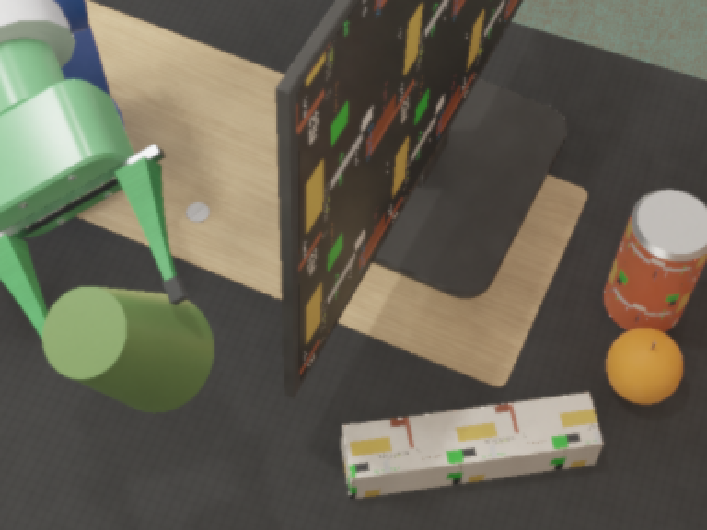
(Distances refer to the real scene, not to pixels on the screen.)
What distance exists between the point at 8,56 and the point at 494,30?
452mm

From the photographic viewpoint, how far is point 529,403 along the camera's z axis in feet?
3.392

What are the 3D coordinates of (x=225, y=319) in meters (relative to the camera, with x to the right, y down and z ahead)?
(-0.103, 0.044, 1.111)

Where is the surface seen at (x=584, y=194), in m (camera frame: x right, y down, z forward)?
(0.202, -0.062, 1.186)

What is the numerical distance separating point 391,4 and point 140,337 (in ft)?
0.800

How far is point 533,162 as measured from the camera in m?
1.190

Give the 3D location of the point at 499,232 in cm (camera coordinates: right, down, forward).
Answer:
(12.4, -2.7, 115.0)

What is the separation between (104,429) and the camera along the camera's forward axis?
1.056m

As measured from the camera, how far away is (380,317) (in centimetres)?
111.5

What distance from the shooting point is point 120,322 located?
74.8 centimetres

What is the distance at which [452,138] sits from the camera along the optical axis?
120.2 cm

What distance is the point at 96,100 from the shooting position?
2.682 feet

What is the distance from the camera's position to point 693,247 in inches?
39.93

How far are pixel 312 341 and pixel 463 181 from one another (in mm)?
272

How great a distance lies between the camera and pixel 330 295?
0.967m
